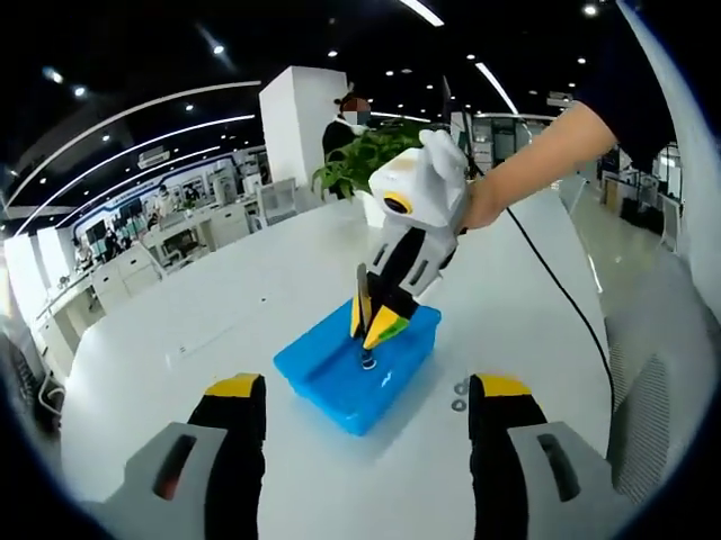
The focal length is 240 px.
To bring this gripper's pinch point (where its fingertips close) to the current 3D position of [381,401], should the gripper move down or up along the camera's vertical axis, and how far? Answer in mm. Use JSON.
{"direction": "down", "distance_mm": 64}

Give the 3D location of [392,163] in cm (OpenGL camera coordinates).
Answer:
(2.2, 8.8, -18.1)

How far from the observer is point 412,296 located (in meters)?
0.209

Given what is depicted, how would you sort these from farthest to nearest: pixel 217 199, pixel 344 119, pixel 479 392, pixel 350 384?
pixel 217 199 → pixel 344 119 → pixel 350 384 → pixel 479 392

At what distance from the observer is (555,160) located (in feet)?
0.523

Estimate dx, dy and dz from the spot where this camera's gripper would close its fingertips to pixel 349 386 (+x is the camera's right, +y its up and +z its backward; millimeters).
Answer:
(-21, -74, -134)

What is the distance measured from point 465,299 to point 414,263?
0.177m

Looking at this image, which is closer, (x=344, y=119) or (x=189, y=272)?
(x=189, y=272)

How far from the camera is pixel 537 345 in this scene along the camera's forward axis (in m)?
0.241

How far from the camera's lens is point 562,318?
0.266 m

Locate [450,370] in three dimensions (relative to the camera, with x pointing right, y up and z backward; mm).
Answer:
(99, -117, -248)

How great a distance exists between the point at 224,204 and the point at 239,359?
318.3 centimetres

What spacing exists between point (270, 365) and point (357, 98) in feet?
5.324

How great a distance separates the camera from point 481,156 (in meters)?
4.907

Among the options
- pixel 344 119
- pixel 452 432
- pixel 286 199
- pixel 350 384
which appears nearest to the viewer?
pixel 452 432

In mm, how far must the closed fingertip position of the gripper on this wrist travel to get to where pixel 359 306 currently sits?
115

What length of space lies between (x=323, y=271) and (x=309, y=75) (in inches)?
136.85

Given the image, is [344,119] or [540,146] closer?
[540,146]

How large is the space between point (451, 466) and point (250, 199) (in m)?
2.896

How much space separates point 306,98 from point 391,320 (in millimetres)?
3512

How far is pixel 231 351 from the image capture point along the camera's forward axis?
319 millimetres

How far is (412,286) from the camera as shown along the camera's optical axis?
20.9cm

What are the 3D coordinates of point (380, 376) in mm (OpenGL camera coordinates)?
(17, -123, -257)

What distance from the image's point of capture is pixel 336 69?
2.762 metres

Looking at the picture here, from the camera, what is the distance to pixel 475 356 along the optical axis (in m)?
0.257

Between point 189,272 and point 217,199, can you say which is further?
point 217,199

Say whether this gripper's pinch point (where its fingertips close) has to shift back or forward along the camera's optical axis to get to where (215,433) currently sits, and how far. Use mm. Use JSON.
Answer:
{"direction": "back", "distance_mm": 60}
